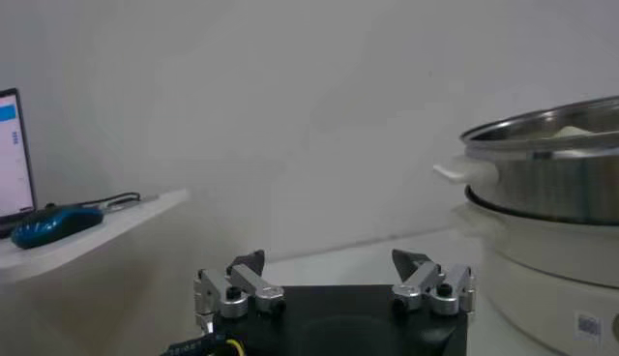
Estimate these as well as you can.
farther object (the spot at pixel x=552, y=303 | the spot at pixel x=57, y=272) = The spot at pixel x=57, y=272.
larger camera distance the spot at pixel x=451, y=134 or the spot at pixel x=490, y=259 = The spot at pixel x=451, y=134.
viewer distance to the spot at pixel x=30, y=172 = 59.8 centimetres.
the spot at pixel x=497, y=336 depth from viewpoint = 35.5 centimetres.
the spot at pixel x=552, y=341 depth estimate = 30.9 centimetres.
